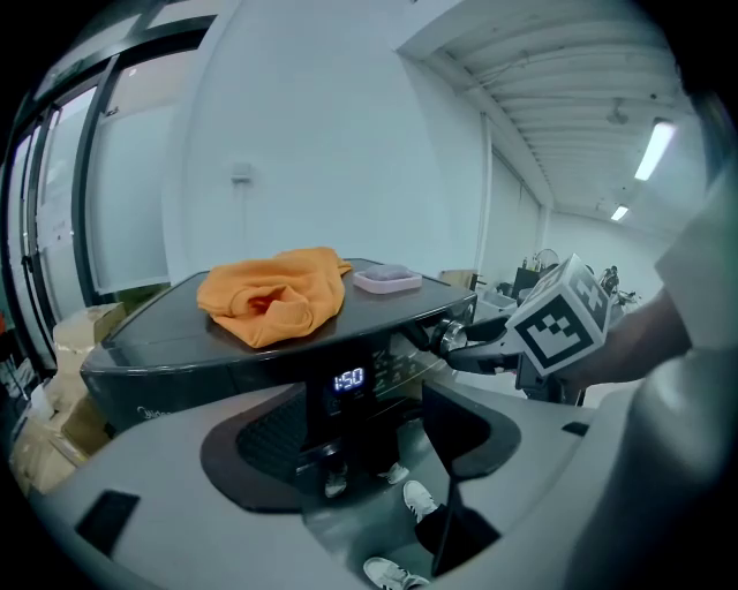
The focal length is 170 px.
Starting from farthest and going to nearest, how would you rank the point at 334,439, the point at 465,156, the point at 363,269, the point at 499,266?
the point at 499,266 > the point at 465,156 > the point at 363,269 > the point at 334,439

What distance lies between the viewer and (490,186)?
4.685ft

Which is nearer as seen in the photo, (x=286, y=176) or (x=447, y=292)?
(x=447, y=292)

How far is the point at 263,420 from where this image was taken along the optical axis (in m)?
0.051

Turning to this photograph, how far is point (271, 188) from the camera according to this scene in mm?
664

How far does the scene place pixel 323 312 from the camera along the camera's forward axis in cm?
16.5

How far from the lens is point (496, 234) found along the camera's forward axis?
6.664 feet

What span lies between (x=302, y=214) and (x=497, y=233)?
252.2cm

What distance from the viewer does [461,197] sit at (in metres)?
1.277

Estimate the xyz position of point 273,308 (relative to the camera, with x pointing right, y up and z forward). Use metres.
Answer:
(-0.077, -0.009, 0.130)

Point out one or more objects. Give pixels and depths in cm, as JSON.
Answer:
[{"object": "dial", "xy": [453, 334], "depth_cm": 24.7}]

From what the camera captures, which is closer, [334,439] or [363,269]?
[334,439]

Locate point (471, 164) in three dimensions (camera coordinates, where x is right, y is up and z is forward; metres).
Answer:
(0.929, 1.217, 1.233)

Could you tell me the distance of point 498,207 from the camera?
1.910m

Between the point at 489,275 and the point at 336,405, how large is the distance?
2750 mm

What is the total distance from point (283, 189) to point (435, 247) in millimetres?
1089

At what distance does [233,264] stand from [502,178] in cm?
305.3

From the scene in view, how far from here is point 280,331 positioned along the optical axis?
0.124m
